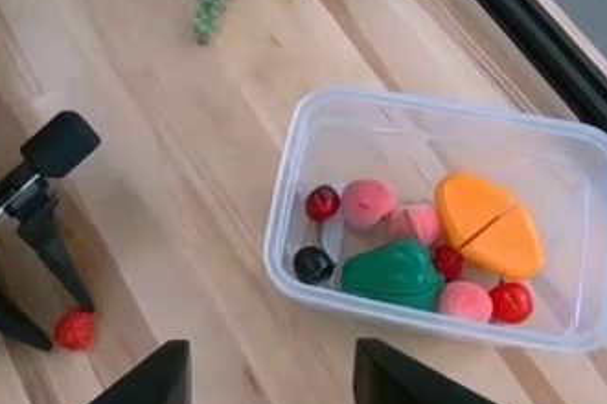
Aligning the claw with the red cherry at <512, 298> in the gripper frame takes 6.2 in to the right and 3.4 in down.
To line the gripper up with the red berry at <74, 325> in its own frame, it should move 4.0 in to the left and 4.3 in down.
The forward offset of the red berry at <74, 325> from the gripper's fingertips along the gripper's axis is 9.2 in.
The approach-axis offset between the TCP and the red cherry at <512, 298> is 8.8 in.
